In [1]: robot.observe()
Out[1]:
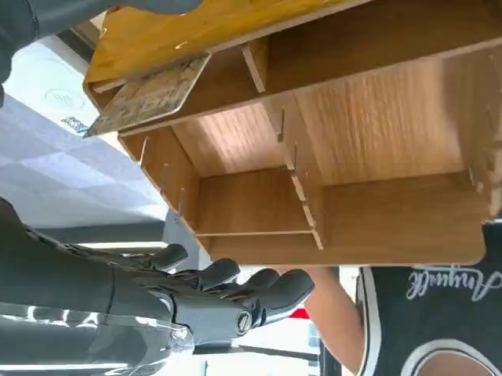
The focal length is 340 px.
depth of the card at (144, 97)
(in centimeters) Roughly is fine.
15 cm
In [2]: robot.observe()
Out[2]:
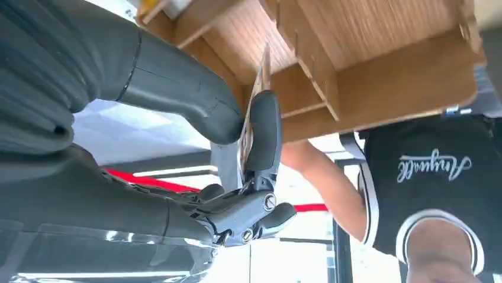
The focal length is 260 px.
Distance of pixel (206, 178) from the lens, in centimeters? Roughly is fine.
380 cm
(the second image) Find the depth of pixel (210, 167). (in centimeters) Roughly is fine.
376 cm
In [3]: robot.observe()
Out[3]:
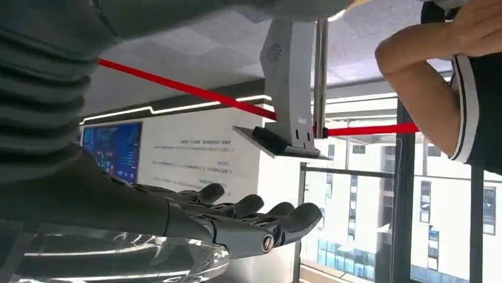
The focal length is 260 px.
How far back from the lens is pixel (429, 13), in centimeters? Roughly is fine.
72 cm
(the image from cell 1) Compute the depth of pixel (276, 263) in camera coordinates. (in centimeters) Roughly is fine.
26 cm
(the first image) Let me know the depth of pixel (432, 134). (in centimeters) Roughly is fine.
23 cm
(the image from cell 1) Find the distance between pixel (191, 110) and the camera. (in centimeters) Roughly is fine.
19 cm
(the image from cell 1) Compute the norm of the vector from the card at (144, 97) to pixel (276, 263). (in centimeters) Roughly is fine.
16 cm
